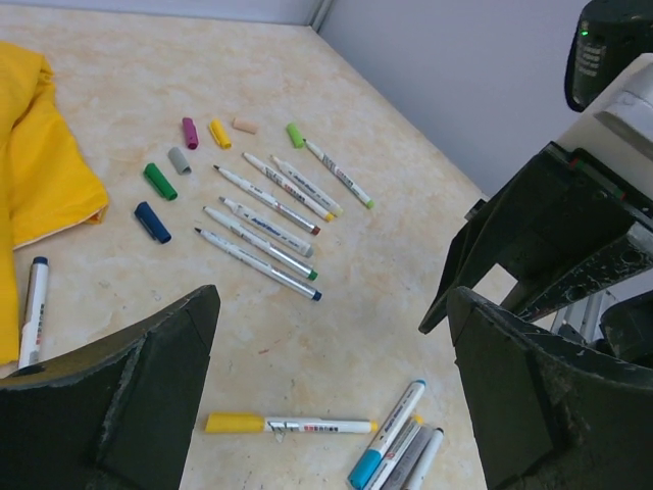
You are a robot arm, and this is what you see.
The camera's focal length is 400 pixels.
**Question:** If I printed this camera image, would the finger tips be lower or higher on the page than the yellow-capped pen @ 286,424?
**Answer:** higher

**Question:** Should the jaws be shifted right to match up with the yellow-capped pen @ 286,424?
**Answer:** no

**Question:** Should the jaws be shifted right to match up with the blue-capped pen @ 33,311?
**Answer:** no

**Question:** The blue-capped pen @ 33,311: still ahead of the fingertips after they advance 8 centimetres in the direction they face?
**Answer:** no

